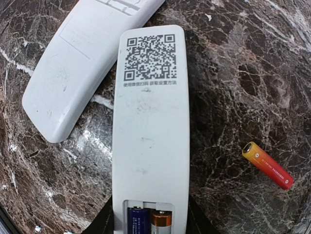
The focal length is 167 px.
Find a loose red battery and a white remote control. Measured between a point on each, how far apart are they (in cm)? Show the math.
Loose red battery: pixel (268, 164), depth ≈ 7.7 cm
White remote control: pixel (151, 122), depth ≈ 7.2 cm
Difference across the image ≈ 7.2 cm
Depth difference = 7.7 - 7.2 = 0.5 cm
Straight-line distance = √(difference across the image² + depth difference²) = √(7.2² + 0.5²) = 7.2 cm
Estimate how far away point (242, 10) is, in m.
0.085
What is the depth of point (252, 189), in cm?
8.7
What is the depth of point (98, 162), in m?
0.110
